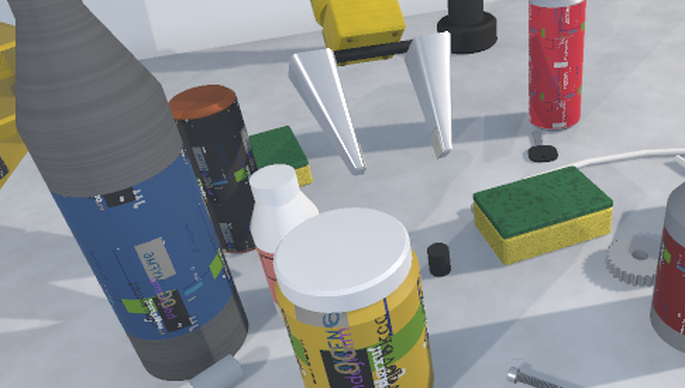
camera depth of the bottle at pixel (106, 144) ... 331 mm.
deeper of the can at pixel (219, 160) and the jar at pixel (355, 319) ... The can.
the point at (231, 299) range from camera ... 427 mm.
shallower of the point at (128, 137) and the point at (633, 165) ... The point at (128, 137).
